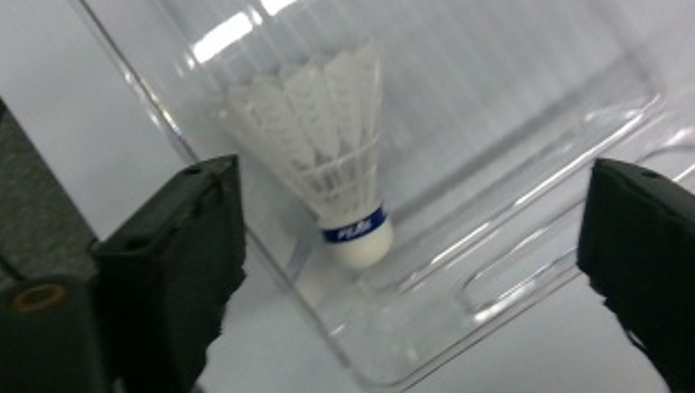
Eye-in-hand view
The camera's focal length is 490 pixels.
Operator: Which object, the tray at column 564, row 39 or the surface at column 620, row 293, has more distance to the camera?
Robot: I think the tray at column 564, row 39.
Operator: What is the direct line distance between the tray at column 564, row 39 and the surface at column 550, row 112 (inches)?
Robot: Roughly 1.2 in.
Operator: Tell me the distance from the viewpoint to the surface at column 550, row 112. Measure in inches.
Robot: Maybe 7.7 in.
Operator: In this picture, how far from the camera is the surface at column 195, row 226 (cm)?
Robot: It's about 8.1 cm away.
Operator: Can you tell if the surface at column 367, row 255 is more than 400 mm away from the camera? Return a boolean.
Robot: false
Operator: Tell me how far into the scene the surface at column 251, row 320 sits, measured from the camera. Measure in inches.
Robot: Its depth is about 8.3 in.
